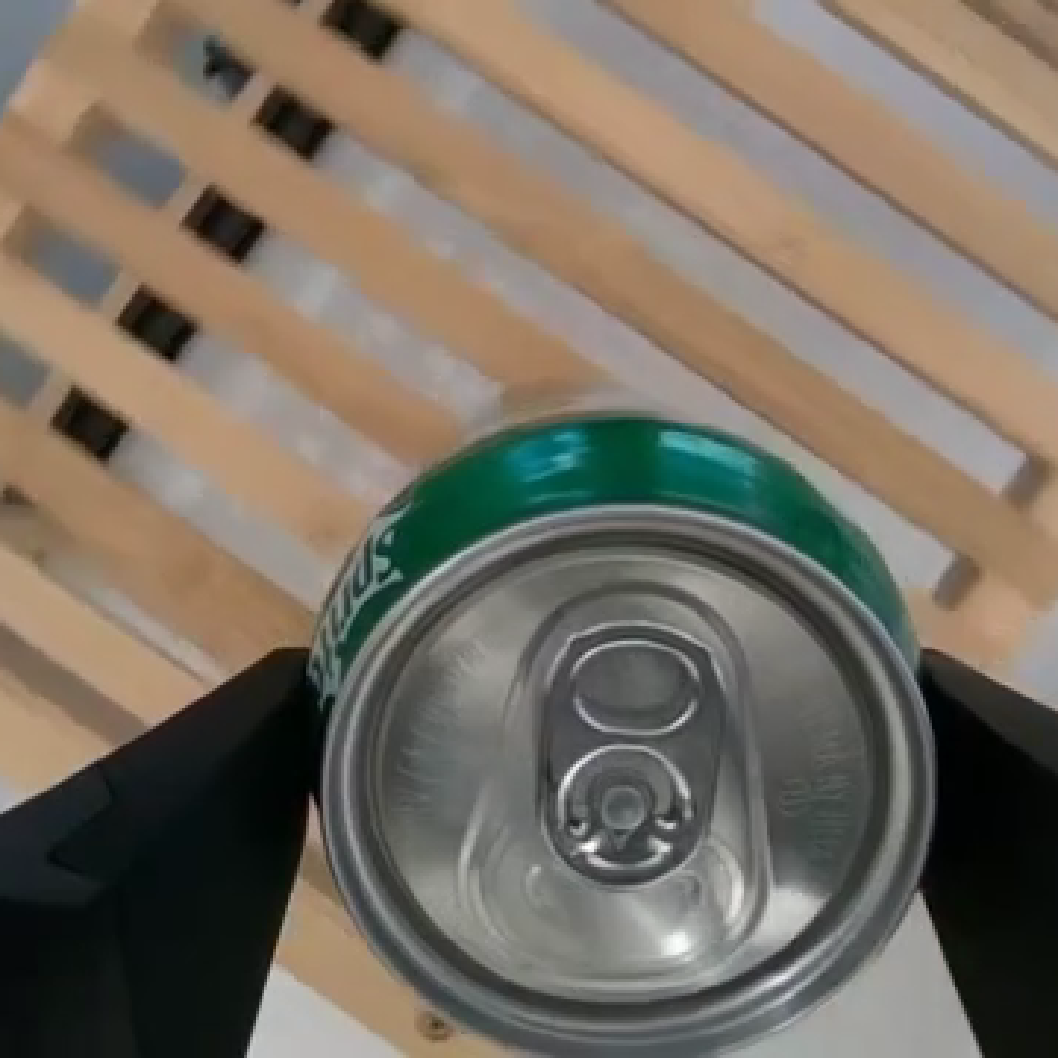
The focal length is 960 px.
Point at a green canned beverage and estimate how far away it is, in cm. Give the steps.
Pixel: (615, 650)
Edge pixels: (329, 757), (920, 703)
Size in the image = sqrt((920 - 329)^2 + (757 - 703)^2) = 593 px
Physical size: about 5.3 cm
Distance = focal length * physical size / size in the image = 960 * 5.3 / 593 = 8.6 cm
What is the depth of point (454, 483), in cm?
9.2
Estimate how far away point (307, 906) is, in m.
0.218
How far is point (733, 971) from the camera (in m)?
0.089
